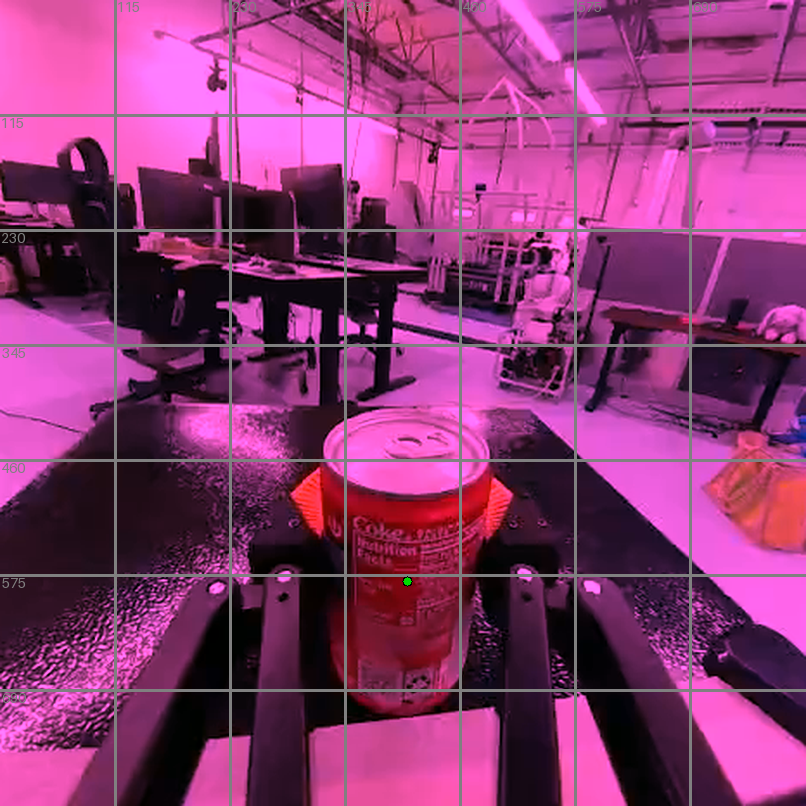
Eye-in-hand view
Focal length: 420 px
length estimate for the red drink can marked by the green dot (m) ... 0.116
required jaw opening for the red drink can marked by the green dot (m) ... 0.045
